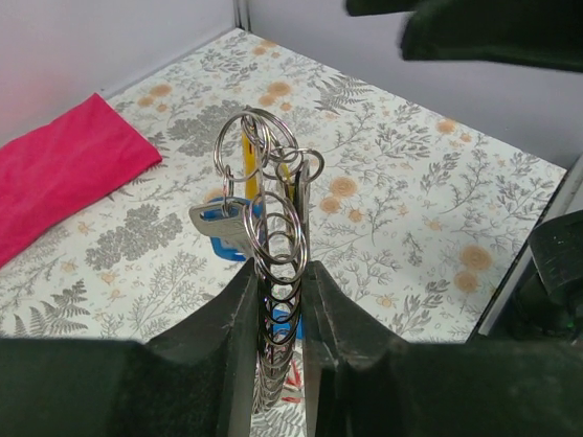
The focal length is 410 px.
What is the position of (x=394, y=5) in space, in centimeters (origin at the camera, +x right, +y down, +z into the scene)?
(3.5, -7.2, 13.6)

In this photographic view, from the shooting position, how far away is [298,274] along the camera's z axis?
124 mm

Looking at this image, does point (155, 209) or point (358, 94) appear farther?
point (358, 94)

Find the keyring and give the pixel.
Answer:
(264, 138)

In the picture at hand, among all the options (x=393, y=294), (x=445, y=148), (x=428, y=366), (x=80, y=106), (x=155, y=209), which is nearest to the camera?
(x=428, y=366)

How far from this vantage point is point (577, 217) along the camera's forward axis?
37.5 cm

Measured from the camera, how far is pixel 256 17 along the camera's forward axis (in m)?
0.906

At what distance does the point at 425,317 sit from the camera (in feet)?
1.543

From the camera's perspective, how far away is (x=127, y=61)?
0.763 m

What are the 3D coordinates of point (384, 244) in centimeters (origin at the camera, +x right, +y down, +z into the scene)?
(12.2, 3.4, 53.4)

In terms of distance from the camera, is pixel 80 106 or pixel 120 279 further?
pixel 80 106

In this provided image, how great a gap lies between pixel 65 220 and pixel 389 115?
0.535 meters

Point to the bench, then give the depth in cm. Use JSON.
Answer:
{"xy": [393, 162], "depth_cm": 62.7}

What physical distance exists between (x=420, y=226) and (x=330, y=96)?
0.312 metres

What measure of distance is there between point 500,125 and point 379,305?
0.431 m

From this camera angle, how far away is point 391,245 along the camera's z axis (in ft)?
1.748

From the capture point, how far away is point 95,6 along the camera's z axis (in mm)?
670

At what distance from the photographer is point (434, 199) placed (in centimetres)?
58.1

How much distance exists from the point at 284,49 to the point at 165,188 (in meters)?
0.422
